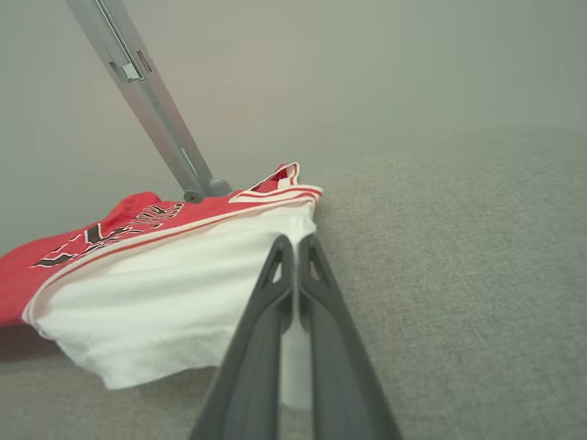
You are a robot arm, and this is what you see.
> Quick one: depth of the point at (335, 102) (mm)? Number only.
525
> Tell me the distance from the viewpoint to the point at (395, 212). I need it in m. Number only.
0.224
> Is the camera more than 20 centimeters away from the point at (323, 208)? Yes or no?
Yes
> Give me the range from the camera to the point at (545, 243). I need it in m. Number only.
0.175
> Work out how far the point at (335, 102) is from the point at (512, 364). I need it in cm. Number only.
47.5
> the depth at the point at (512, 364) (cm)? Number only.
13.3
